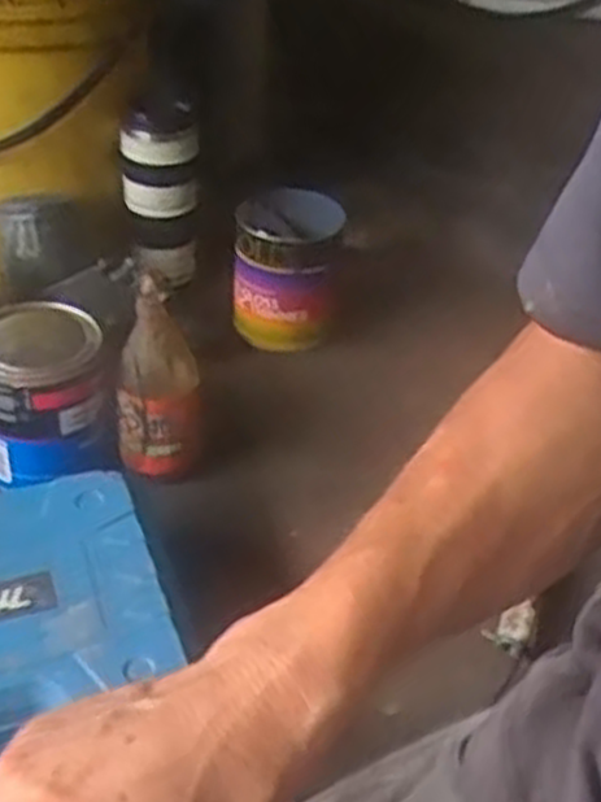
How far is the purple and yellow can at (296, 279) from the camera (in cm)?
104.9
